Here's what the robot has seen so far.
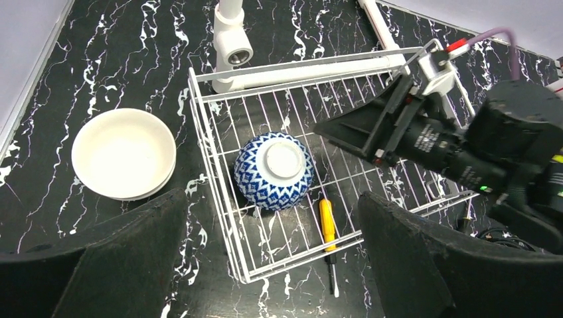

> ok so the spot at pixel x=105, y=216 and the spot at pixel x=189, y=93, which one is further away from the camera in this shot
the spot at pixel x=189, y=93
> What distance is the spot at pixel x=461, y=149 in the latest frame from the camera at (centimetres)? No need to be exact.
30 cm
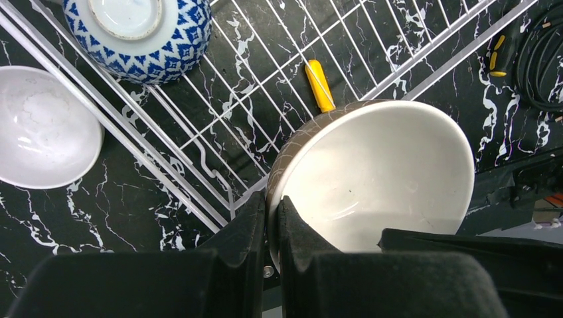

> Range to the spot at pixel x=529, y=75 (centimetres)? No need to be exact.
41 cm
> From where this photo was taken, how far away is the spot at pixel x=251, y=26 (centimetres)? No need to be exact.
31 cm
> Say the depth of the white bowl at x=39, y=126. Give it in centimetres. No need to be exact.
28 cm
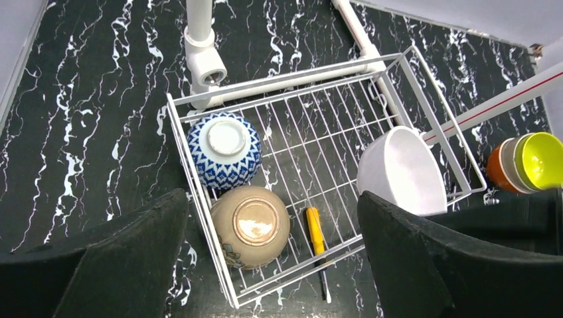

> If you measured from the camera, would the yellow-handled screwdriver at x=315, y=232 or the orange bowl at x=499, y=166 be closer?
the yellow-handled screwdriver
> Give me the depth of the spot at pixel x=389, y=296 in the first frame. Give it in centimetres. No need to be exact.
11 cm
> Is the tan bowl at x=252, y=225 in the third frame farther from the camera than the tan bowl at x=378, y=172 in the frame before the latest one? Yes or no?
yes
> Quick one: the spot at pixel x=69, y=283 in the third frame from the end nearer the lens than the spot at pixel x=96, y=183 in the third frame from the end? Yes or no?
yes
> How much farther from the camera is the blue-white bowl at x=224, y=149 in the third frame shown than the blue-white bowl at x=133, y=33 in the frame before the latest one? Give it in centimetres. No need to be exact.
17 cm
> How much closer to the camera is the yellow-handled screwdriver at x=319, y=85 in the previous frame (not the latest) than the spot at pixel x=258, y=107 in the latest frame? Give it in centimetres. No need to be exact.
18 cm
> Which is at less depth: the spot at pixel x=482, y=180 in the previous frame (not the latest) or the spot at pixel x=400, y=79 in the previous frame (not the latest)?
the spot at pixel x=400, y=79 in the previous frame (not the latest)
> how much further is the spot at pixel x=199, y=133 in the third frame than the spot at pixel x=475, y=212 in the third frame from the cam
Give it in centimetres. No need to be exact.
17 cm
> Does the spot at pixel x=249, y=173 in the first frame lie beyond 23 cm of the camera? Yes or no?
yes
